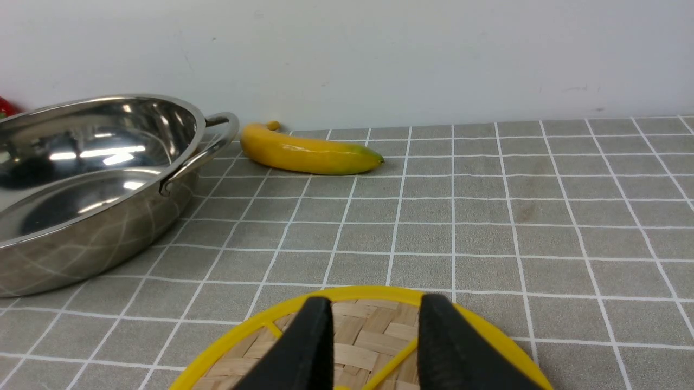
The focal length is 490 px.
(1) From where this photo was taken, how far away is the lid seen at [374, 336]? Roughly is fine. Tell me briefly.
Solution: Maybe 28 cm.
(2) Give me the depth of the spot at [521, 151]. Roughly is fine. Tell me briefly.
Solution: 49 cm.
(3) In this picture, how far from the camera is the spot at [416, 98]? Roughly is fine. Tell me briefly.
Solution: About 54 cm.
